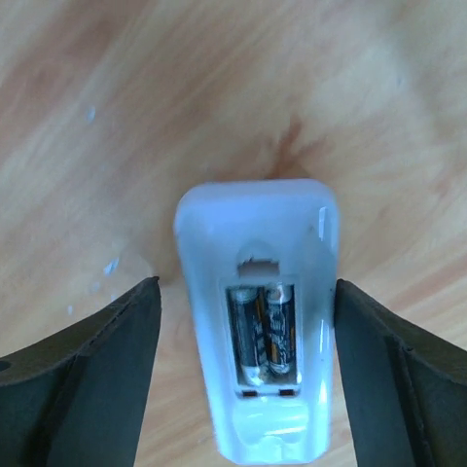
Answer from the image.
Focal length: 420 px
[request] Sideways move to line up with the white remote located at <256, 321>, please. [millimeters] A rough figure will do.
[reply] Roughly 3 mm right.
